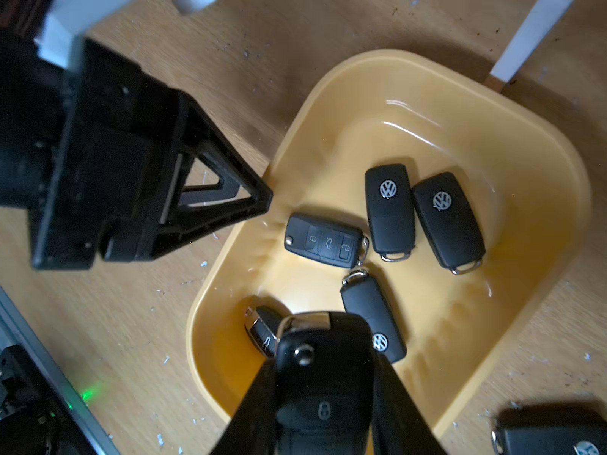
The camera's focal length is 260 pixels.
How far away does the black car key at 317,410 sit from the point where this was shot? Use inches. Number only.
3.0
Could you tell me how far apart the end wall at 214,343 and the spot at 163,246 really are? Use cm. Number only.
10.8
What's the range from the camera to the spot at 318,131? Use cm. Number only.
18.0
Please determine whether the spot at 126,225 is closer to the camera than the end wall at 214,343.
yes
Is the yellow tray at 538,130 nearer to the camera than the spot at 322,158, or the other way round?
yellow tray at 538,130
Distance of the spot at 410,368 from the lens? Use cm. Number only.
19.2
